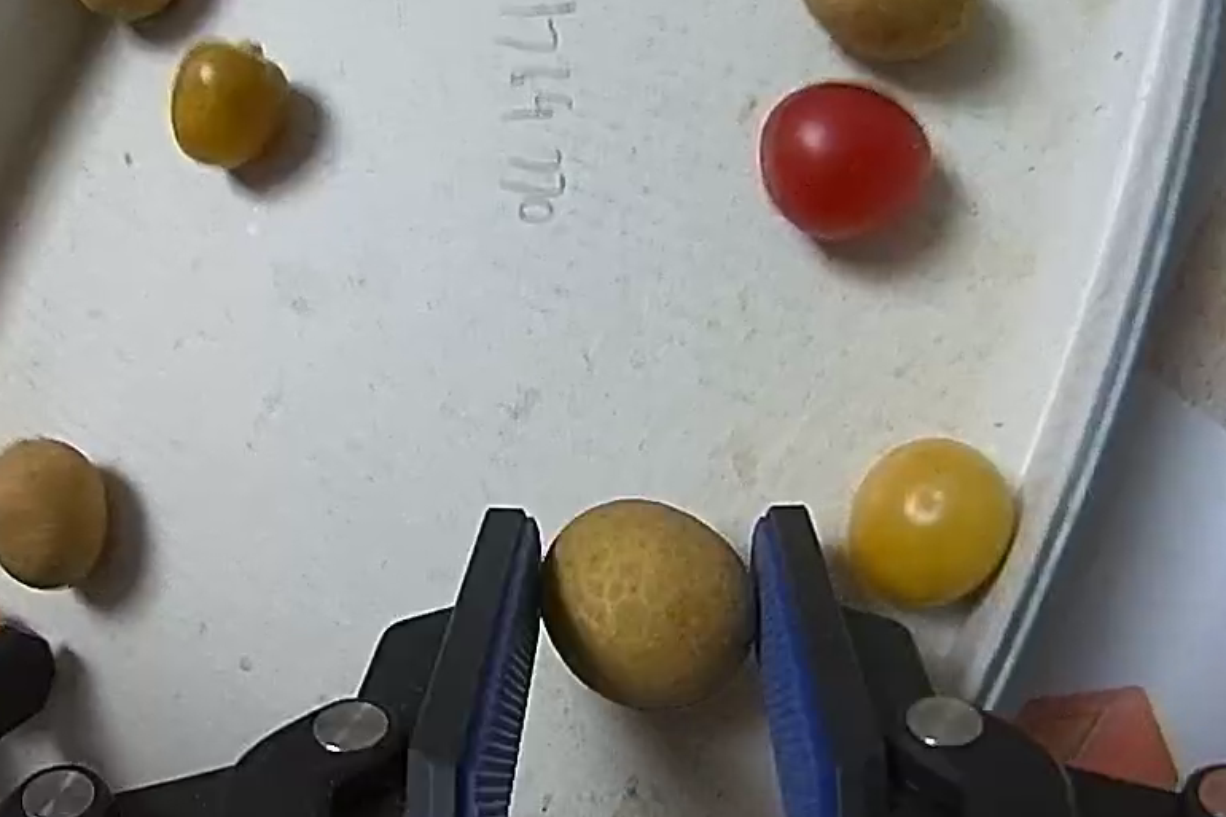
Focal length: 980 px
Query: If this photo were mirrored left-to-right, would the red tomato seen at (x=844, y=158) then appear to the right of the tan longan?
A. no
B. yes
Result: A
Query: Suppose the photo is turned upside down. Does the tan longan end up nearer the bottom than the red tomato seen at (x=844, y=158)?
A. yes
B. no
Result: B
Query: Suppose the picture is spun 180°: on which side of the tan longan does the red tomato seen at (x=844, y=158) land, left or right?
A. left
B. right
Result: A
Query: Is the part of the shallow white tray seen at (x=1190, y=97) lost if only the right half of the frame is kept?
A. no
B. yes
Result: A
